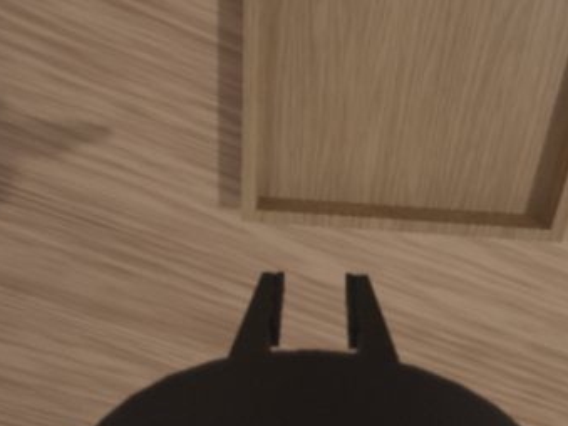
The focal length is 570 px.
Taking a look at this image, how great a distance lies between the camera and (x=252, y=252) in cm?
32.1

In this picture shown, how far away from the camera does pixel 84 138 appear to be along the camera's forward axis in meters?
0.288

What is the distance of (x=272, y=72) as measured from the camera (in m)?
0.260

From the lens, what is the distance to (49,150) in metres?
0.293

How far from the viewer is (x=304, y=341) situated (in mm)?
355

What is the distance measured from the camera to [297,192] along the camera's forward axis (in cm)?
29.4

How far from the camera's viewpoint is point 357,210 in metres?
0.290

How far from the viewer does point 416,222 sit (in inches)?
11.19
